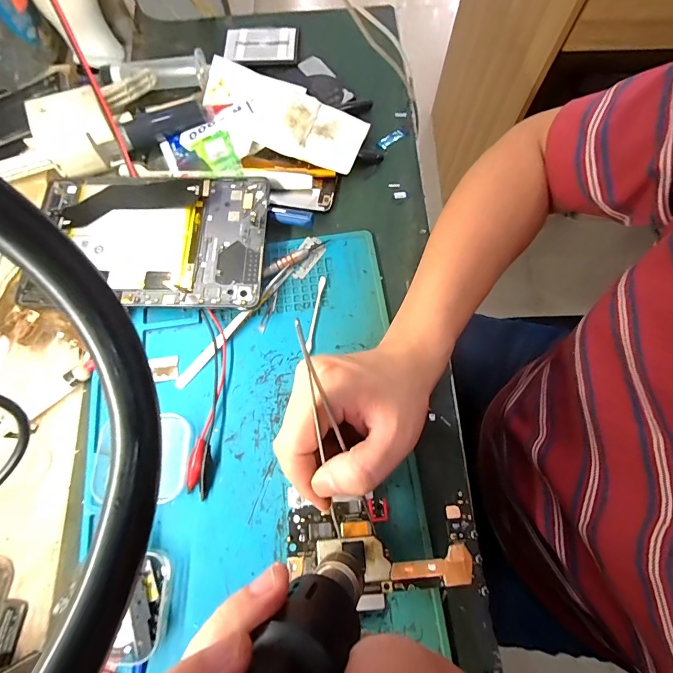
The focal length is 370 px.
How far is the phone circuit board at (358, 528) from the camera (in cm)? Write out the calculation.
Edge pixels: (287, 551), (480, 556)
Actual span ~ 12.5 cm
Apparent span = sqrt((480 - 287)**2 + (556 - 551)**2) = 193 px
Depth = focal length * actual span / apparent span = 370 * 12.5 / 193 = 24.0 cm
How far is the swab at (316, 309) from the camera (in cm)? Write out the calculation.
Edge pixels: (323, 276), (308, 351)
Actual span ~ 6.6 cm
Apparent span = sqrt((323 - 308)**2 + (351 - 276)**2) = 76 px
Depth = focal length * actual span / apparent span = 370 * 6.6 / 76 = 32.1 cm
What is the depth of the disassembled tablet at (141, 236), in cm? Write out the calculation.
Edge pixels: (41, 209), (267, 207)
Actual span ~ 19.8 cm
Apparent span = sqrt((267 - 41)**2 + (209 - 207)**2) = 226 px
Depth = focal length * actual span / apparent span = 370 * 19.8 / 226 = 32.4 cm
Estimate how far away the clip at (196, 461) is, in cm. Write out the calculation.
Edge pixels: (199, 438), (190, 492)
Actual span ~ 4.2 cm
Apparent span = sqrt((199 - 190)**2 + (492 - 438)**2) = 55 px
Depth = focal length * actual span / apparent span = 370 * 4.2 / 55 = 28.3 cm
